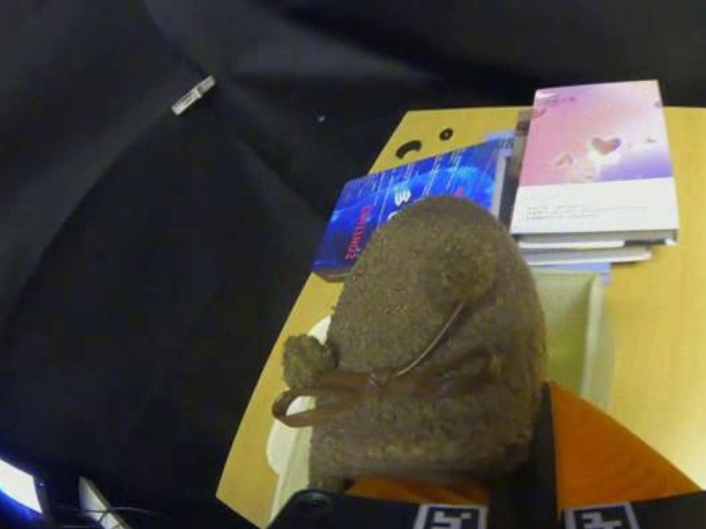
[INFO] distance camera to the point at (x=682, y=207): 38.9 centimetres
[INFO] the point at (x=276, y=155) camera depth: 98.8 centimetres
[INFO] the point at (x=191, y=338) depth (from camera): 88.6 centimetres
[INFO] distance from camera to the point at (x=636, y=404): 32.5 centimetres
[INFO] the point at (x=347, y=253) depth value: 55.8 centimetres
